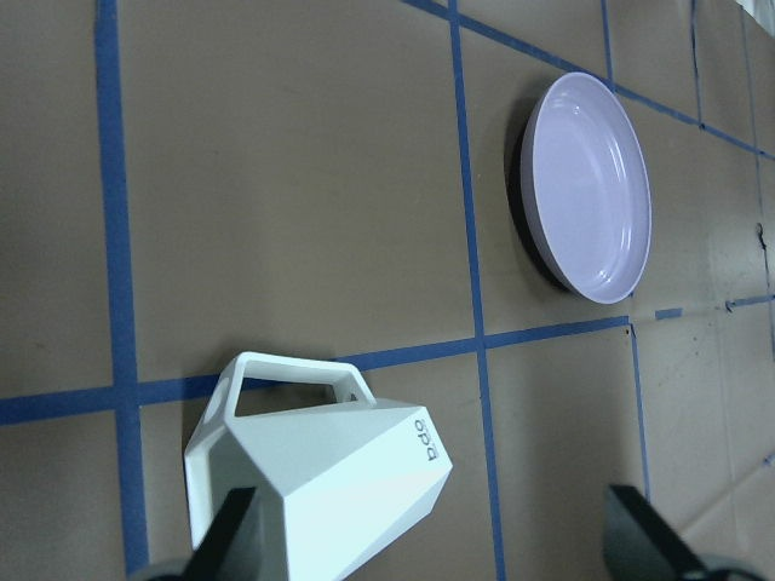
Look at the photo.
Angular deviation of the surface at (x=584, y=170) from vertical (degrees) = 90
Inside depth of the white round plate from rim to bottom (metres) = 0.023
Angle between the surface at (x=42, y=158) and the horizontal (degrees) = 0
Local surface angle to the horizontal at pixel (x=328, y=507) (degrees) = 8
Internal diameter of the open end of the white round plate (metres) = 0.194
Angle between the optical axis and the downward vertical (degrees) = 42
